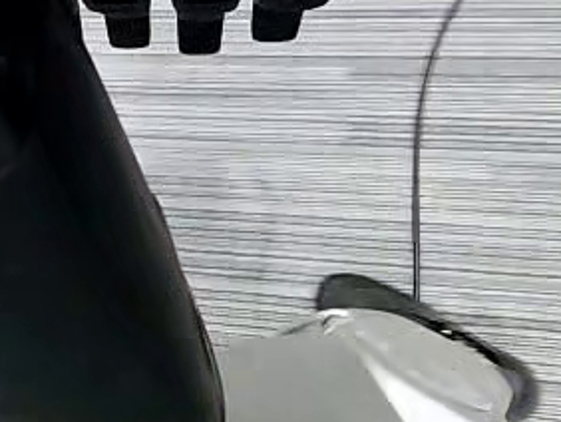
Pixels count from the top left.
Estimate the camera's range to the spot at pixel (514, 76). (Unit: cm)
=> around 66.2 cm
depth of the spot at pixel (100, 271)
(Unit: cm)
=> around 6.6 cm
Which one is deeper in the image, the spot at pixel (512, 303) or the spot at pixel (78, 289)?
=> the spot at pixel (512, 303)
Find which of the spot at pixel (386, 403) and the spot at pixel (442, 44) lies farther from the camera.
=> the spot at pixel (442, 44)
